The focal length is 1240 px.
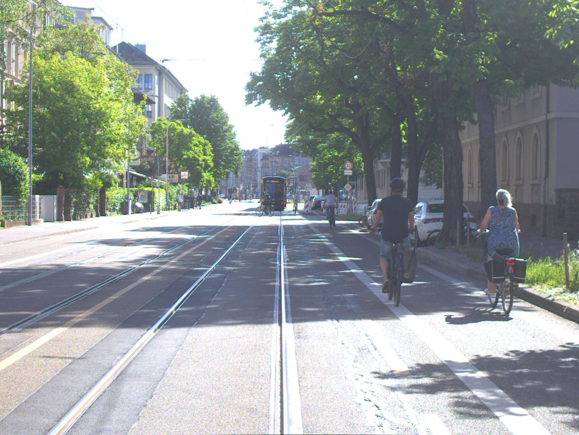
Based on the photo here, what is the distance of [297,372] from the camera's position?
10809mm

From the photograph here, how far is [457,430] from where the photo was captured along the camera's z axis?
27.2 feet

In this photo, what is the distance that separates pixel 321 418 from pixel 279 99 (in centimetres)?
5943

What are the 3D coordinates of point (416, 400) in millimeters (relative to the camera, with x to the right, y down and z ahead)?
(967, 1381, 9422)

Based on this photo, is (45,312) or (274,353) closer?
(274,353)

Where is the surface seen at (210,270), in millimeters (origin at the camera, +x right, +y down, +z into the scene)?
(-1587, 1065, 24947)

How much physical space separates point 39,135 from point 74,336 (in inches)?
2165

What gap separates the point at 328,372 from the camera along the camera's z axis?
10895 mm

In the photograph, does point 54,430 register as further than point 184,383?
No

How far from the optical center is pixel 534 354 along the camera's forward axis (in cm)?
1257

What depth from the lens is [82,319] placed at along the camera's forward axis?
594 inches

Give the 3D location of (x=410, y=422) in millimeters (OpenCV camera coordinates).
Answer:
(837, 1411, 8588)

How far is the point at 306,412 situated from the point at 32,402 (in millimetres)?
2021

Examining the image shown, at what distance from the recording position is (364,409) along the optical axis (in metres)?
9.01

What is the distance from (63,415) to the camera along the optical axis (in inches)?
345

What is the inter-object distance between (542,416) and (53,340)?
5.87 m

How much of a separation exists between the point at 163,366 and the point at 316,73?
168 ft

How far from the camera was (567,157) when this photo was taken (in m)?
40.6

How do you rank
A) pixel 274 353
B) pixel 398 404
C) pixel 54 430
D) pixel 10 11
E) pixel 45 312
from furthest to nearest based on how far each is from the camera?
pixel 10 11 > pixel 45 312 > pixel 274 353 > pixel 398 404 > pixel 54 430

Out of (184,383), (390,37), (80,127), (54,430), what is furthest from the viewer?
(80,127)

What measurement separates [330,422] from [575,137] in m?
33.6

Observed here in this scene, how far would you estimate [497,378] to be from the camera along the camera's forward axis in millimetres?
10747

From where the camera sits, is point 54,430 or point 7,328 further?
point 7,328
